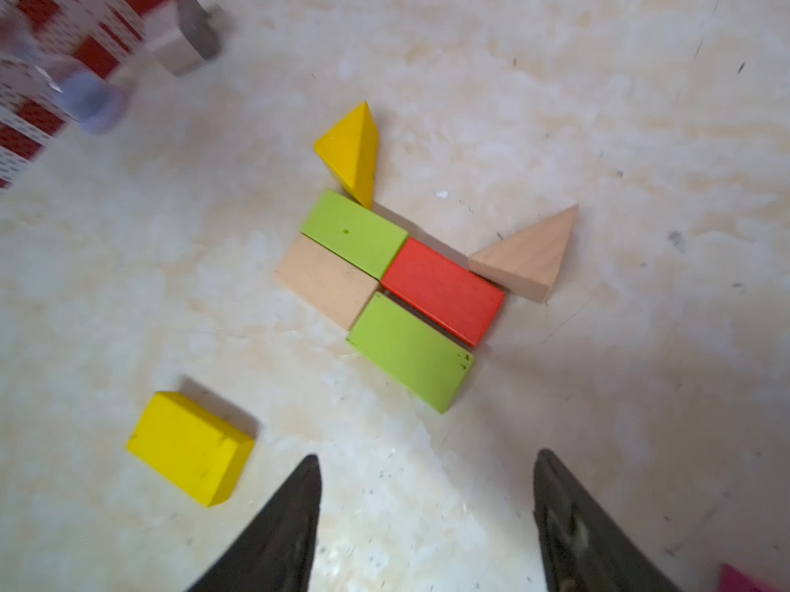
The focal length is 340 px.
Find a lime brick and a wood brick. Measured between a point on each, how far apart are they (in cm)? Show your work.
Lime brick: at (353, 232), depth ≈ 19.2 cm
Wood brick: at (324, 278), depth ≈ 18.7 cm
Offset across the image ≈ 2.9 cm
Depth offset = 19.2 - 18.7 = 0.5 cm
Distance = √(offset across the image² + depth offset²) = √(2.9² + 0.5²) = 2.9 cm
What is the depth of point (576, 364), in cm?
16.5
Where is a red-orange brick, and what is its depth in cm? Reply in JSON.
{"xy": [442, 288], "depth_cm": 17.3}
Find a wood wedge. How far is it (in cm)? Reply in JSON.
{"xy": [525, 260], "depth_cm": 15.5}
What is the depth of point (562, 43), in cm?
22.3
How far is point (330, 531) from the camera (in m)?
0.162
